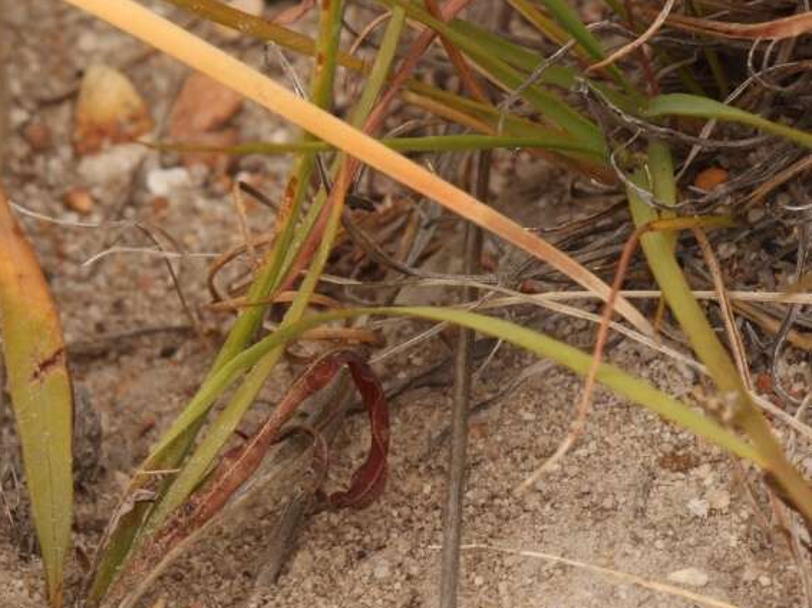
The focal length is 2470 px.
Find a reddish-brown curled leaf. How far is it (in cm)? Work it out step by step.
Location: (379, 433)
Edges: (365, 506), (366, 360)
Span in the image = sqrt((366 - 365)**2 + (506 - 360)**2) = 146 px
Real span ~ 1.5 cm
Distance from the camera = focal length * real span / span in the image = 2470 * 1.5 / 146 = 25.4 cm
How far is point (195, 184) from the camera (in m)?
0.33
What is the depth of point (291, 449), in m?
0.26
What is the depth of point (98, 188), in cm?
32.8
